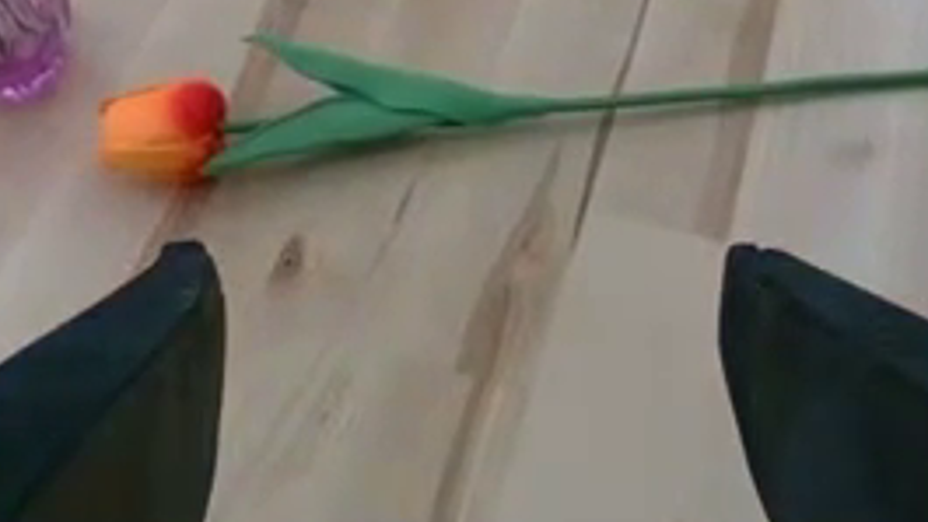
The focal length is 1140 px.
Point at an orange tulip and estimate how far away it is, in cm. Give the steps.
Location: (159, 120)
Edge pixels: (99, 129), (222, 129)
Apparent size = 222 - 99 = 123 px
Actual size ≈ 4.1 cm
Depth = focal length · actual size / apparent size = 1140 · 4.1 / 123 = 38.0 cm
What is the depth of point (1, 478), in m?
0.063
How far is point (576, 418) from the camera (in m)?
0.313
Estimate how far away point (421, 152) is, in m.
0.378
